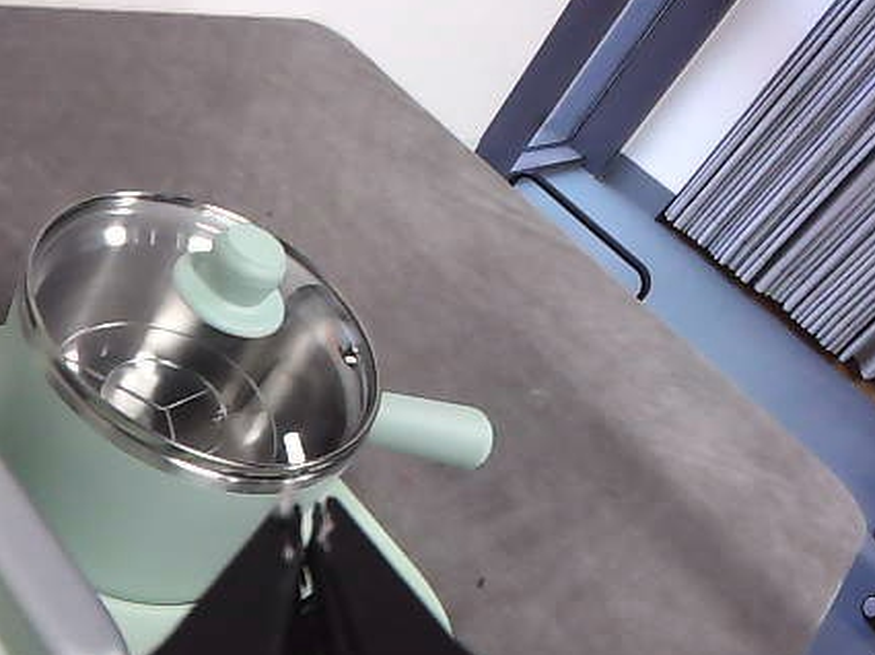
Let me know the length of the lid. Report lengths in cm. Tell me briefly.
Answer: Lengthwise, the lid comes in at around 15.0 cm.
